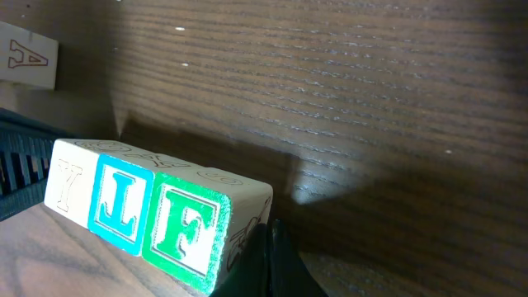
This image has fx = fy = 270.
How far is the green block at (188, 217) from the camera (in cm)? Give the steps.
Physical size ~ 2.9 cm
Opposite edges: (176, 277), (195, 184)
Size in pixels = sqrt((195 - 176)**2 + (277 - 184)**2) = 95 px
Depth = focal length * physical size / size in pixels = 270 * 2.9 / 95 = 8.2 cm
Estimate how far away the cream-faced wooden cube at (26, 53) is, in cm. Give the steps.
Physical size ~ 2.9 cm
Opposite edges: (24, 83), (29, 31)
Size in pixels = sqrt((29 - 24)**2 + (83 - 31)**2) = 52 px
Depth = focal length * physical size / size in pixels = 270 * 2.9 / 52 = 15.1 cm
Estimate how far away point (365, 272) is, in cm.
8.5
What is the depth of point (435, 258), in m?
0.077
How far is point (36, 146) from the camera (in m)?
0.116
